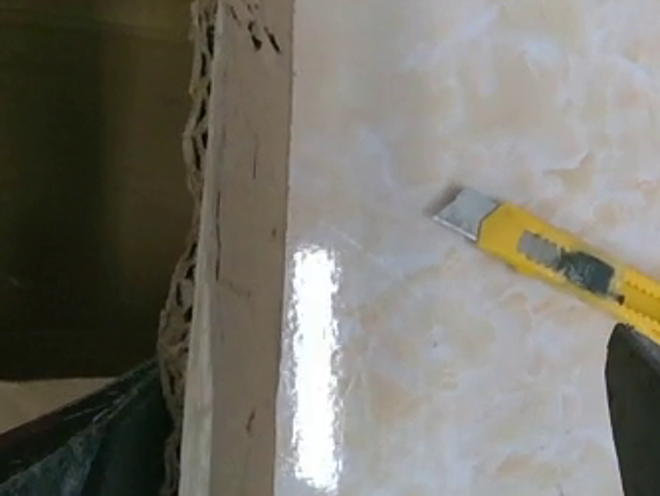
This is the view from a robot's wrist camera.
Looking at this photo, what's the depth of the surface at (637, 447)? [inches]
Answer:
around 4.9 in
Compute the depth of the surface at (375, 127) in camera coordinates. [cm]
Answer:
around 30.7 cm
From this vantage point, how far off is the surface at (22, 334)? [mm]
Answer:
around 269 mm
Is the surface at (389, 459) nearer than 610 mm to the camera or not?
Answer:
yep
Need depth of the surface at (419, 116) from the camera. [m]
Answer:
around 0.312 m
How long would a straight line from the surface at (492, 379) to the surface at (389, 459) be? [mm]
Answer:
around 55 mm
